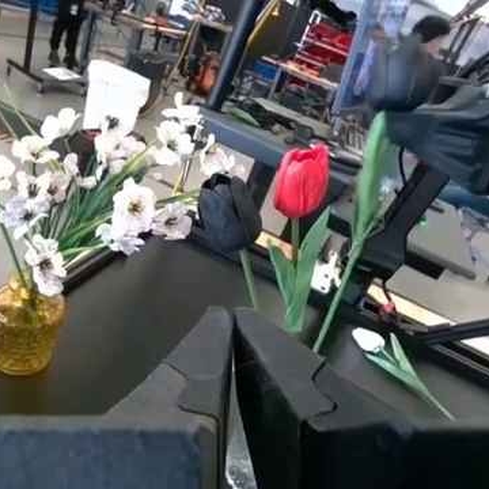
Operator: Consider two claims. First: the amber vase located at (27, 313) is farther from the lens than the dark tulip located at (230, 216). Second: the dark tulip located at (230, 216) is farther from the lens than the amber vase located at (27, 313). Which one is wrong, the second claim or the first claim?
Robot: The second claim
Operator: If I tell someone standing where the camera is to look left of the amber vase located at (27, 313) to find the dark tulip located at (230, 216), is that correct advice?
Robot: No
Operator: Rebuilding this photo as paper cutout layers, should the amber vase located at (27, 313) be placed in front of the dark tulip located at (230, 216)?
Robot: No
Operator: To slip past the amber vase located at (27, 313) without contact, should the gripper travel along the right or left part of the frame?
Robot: Right
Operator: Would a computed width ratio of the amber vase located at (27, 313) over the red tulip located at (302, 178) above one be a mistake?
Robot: No
